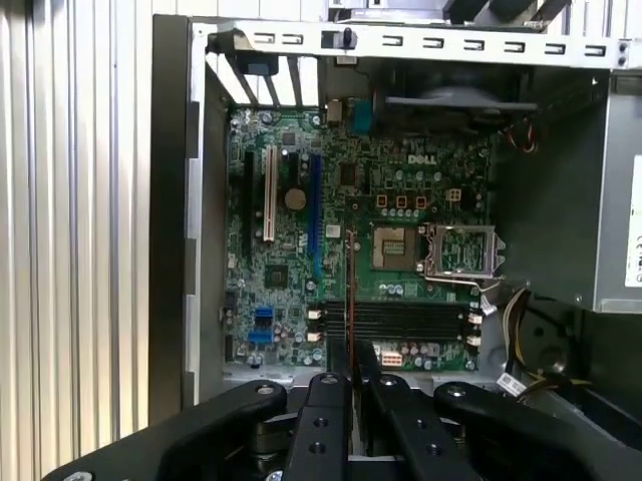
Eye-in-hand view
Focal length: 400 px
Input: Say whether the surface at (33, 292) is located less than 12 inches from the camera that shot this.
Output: No
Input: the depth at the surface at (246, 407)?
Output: 4.0 inches
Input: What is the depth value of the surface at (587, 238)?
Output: 9.6 inches
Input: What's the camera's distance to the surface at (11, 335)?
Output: 15.7 inches
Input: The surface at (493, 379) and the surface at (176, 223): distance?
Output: 13.4 inches
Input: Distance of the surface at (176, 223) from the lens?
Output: 8.6 inches
